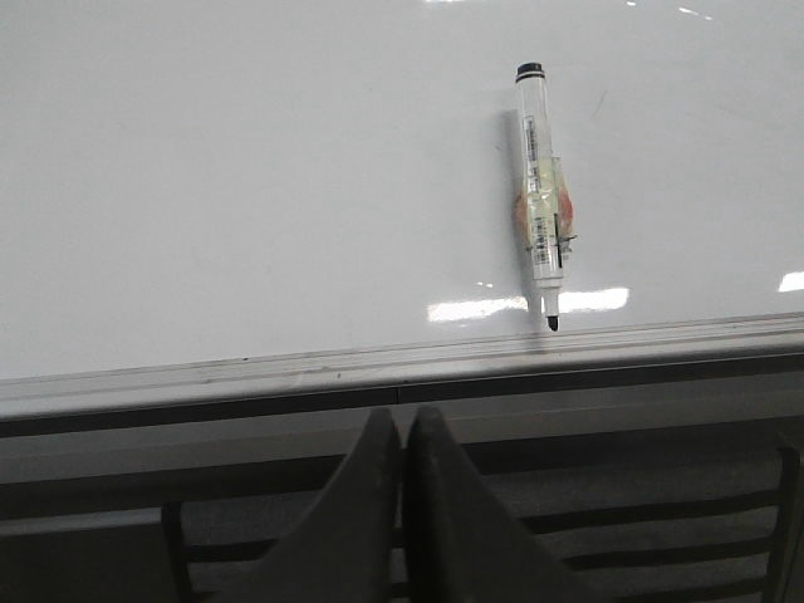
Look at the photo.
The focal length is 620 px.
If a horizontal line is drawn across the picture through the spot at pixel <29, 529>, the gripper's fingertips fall above it.
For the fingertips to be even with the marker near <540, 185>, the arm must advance 21 cm.
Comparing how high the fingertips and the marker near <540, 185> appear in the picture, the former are lower.
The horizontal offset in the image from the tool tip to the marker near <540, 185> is 7 cm to the right.
